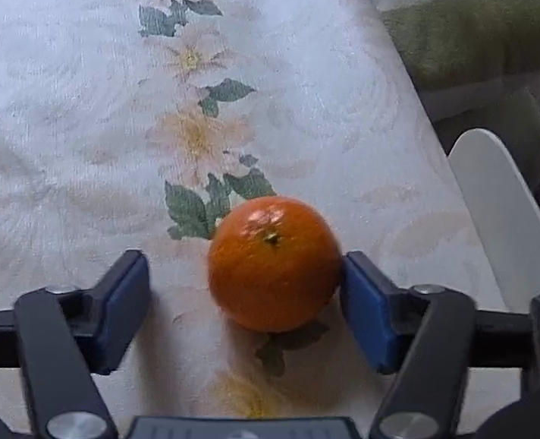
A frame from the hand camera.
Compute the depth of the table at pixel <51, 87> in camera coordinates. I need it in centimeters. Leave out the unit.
20.1
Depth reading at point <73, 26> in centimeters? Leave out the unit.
22.1
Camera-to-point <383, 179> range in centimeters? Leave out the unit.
18.3
